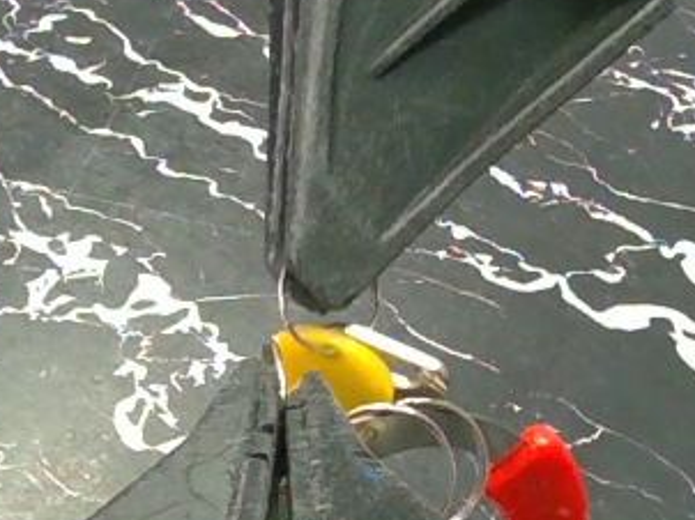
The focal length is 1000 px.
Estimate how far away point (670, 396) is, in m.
0.34
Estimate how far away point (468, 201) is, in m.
0.40
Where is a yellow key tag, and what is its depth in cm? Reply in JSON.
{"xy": [367, 376], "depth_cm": 15.7}
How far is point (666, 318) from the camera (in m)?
0.37
